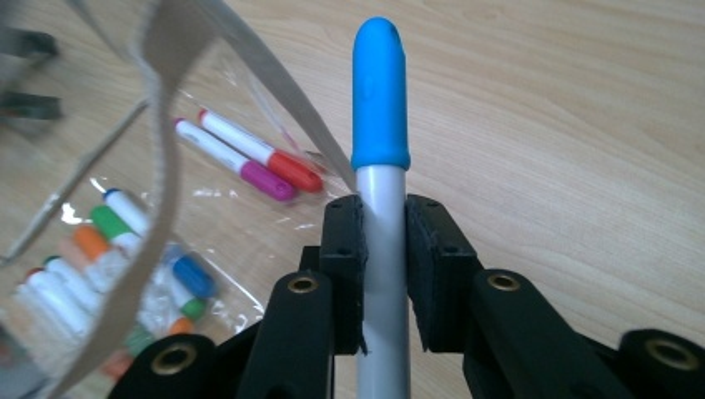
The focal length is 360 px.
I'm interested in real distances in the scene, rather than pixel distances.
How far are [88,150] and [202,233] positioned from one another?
0.524 ft

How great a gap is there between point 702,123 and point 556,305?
0.526ft

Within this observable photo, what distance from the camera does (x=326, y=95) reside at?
1.008 feet

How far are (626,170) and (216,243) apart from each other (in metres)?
0.290

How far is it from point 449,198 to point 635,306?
12.3cm

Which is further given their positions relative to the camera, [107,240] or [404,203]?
[107,240]

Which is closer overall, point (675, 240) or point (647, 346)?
point (647, 346)

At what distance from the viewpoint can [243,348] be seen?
65mm

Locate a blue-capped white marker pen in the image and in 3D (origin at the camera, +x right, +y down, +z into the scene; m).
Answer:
[379,150], at (0.008, -0.015, 0.108)

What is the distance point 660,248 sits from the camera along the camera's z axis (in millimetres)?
215

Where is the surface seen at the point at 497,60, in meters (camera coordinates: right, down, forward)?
(0.117, -0.111, 0.289)

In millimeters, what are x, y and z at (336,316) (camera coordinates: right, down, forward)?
(-3, 25, 77)

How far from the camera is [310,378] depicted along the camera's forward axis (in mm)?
50

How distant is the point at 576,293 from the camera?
21.5 centimetres

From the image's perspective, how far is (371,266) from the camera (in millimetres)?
99

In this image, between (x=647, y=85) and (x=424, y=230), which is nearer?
(x=424, y=230)

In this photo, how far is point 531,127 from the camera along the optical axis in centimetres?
26.1

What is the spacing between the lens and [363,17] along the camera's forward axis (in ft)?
1.097
